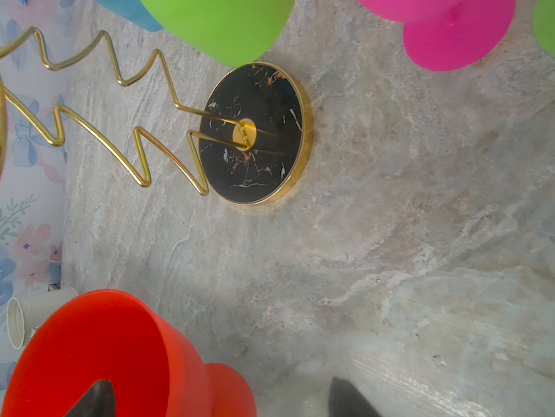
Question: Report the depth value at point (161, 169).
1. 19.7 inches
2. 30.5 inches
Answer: 1. 19.7 inches

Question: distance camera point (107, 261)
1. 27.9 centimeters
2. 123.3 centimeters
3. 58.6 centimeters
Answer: 3. 58.6 centimeters

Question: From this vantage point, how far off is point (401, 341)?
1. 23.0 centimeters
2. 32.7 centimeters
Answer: 2. 32.7 centimeters

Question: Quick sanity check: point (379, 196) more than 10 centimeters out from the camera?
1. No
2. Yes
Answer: 2. Yes

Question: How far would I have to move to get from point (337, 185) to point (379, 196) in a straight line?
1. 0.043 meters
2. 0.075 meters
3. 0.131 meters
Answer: 1. 0.043 meters

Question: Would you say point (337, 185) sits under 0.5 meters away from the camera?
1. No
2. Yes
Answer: 2. Yes

